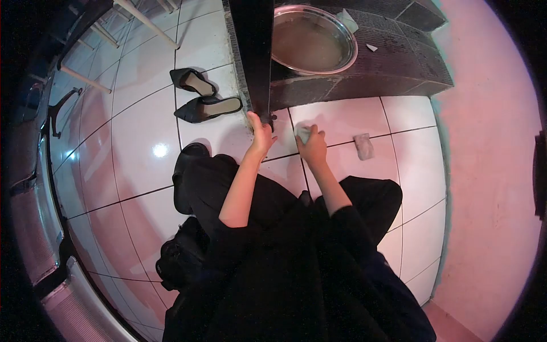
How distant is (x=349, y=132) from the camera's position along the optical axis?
581 mm

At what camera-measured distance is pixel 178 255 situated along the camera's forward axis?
0.477 m

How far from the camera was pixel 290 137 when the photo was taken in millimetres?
571

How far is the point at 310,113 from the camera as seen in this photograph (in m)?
0.578

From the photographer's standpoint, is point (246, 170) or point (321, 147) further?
point (321, 147)

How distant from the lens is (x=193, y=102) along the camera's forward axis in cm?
51.4

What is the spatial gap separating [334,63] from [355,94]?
0.891 feet

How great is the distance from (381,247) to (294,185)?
485 millimetres

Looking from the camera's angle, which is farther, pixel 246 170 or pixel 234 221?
pixel 246 170

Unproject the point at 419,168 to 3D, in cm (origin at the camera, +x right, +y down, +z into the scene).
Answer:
(64.2, -3.2, 61.0)

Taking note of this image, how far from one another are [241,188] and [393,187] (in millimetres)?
471

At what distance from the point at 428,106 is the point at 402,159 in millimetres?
393

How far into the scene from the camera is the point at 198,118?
52.8 centimetres

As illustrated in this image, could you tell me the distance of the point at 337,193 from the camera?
402 millimetres

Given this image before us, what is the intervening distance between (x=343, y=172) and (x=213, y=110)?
1.641 feet

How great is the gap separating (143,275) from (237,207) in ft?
2.379

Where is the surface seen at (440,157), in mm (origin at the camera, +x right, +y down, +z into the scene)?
(864, -97, 627)

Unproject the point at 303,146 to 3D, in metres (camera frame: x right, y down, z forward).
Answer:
(0.071, -0.083, 0.490)

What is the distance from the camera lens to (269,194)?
49.1cm

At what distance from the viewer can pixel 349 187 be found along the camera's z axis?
0.542 meters
